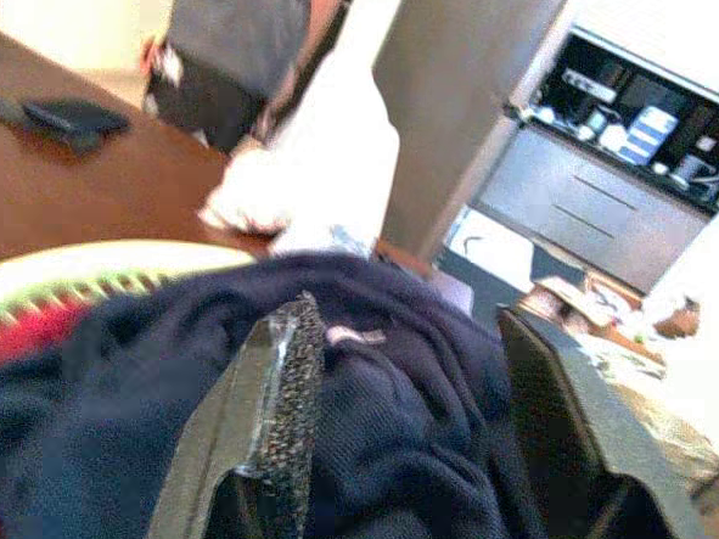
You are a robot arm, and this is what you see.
Which would the camera see as farther away: the surface at (177, 44) or the surface at (343, 232)?
The surface at (177, 44).

The surface at (302, 235) vs the surface at (381, 388): is the first one nearer the camera?
No.

Guess how far the surface at (125, 324) is from the lens. Report lengths in metres. A rough figure will do.
0.20 m.

Give me the depth of the surface at (427, 516). Report lengths in metres. A rough figure will do.
0.13 m.

Let me check the distance from the surface at (302, 235) to the surface at (343, 232). Report lengths in metres. A rough figure will do.
0.06 m.

Tell me if the surface at (453, 315) is nearer to the camera than 0.3 m.
Yes.

In three-dimensional space, how far apart are the surface at (427, 516) and the surface at (381, 388), in metres? A rough figure will do.
0.03 m.

Please compute the straight-line distance between the surface at (125, 324) and the surface at (453, 315). Report lengths in metres. A rough figure will do.
0.13 m.

